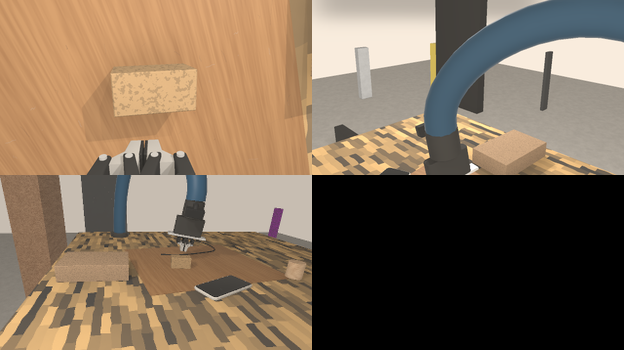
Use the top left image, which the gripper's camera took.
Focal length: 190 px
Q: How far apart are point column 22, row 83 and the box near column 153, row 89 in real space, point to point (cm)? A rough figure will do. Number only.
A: 11
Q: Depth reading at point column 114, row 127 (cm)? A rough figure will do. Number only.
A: 17
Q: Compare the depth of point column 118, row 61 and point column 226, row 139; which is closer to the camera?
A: point column 118, row 61
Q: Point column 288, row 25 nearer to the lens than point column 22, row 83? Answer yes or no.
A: no
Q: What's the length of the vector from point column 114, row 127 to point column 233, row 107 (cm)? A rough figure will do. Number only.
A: 12
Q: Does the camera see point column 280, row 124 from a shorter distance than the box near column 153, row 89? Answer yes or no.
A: no
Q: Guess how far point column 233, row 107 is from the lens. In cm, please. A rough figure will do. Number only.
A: 19
